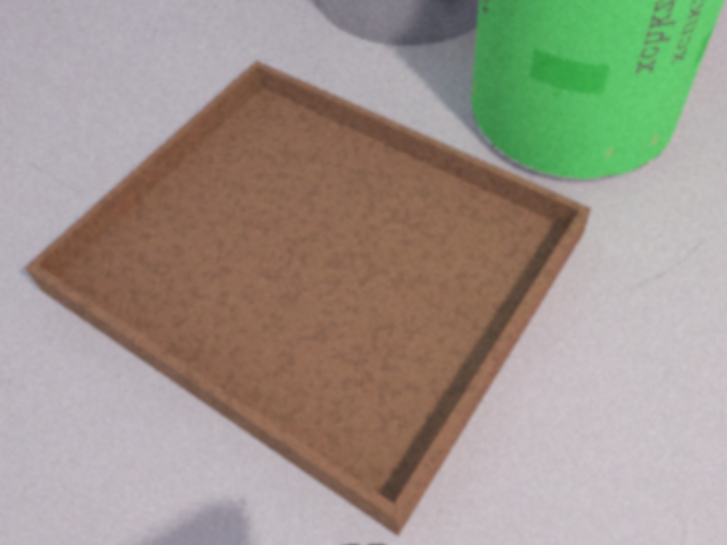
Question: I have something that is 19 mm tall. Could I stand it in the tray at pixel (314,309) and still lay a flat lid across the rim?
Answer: No.

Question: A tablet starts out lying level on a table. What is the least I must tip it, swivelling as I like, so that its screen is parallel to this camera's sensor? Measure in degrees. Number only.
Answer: 34

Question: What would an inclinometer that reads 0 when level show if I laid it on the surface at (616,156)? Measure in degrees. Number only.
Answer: 90

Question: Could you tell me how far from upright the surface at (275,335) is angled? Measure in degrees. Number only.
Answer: 90

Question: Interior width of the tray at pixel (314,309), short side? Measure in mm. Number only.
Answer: 107

